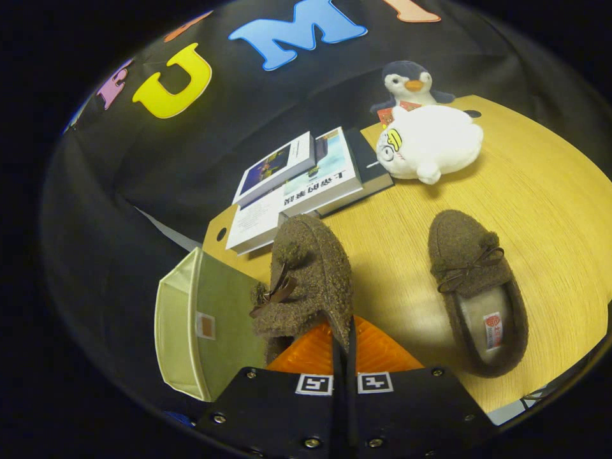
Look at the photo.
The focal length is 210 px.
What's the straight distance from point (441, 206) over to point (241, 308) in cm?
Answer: 37 centimeters
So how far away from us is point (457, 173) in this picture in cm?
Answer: 28 centimeters
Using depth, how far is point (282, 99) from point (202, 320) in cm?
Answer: 67 centimeters
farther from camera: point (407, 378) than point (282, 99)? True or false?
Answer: False
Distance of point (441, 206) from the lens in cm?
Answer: 27 centimeters
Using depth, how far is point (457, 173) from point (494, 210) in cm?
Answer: 11 centimeters
